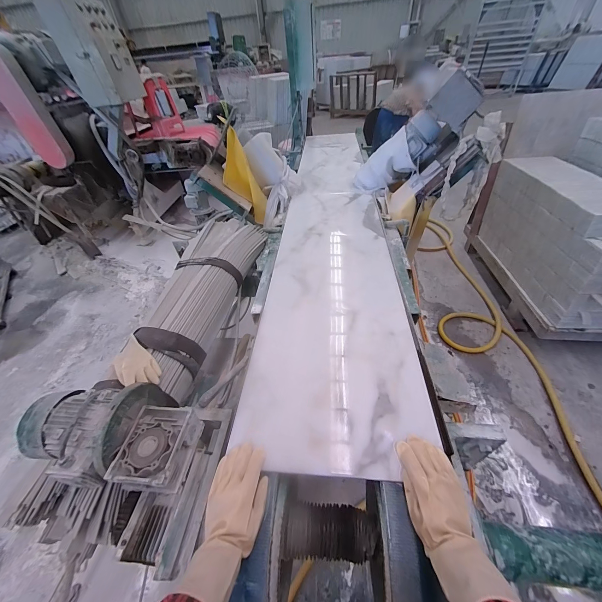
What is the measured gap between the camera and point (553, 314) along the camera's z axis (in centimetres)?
134.7

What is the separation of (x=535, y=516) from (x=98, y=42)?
11.216 feet

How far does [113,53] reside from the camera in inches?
69.69

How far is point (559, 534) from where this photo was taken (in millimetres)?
518

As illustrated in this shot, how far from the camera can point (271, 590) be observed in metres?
0.447

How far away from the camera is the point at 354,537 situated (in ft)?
1.758

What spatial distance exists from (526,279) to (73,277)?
3336 millimetres

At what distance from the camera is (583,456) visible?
1148 millimetres

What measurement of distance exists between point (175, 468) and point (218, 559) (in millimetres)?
186

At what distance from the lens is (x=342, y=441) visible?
1.849ft

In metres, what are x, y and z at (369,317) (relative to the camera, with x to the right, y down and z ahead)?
(0.211, 0.052, 0.806)

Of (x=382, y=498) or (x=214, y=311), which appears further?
(x=214, y=311)

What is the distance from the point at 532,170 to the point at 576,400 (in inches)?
51.68

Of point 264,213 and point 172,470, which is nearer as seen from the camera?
point 172,470

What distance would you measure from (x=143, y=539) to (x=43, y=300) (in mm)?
2453

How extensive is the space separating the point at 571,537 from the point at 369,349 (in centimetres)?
51.7

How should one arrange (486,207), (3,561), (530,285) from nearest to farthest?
(3,561) < (530,285) < (486,207)

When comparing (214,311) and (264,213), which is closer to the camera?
(214,311)

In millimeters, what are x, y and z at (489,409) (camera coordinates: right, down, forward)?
(952, 549, 1312)

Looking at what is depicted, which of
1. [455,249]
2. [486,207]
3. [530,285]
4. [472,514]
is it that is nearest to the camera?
[472,514]

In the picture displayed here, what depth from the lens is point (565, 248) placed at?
4.137 ft

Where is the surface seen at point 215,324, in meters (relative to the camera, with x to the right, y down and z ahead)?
(-0.336, 0.093, 1.026)

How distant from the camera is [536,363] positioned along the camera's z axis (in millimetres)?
1448
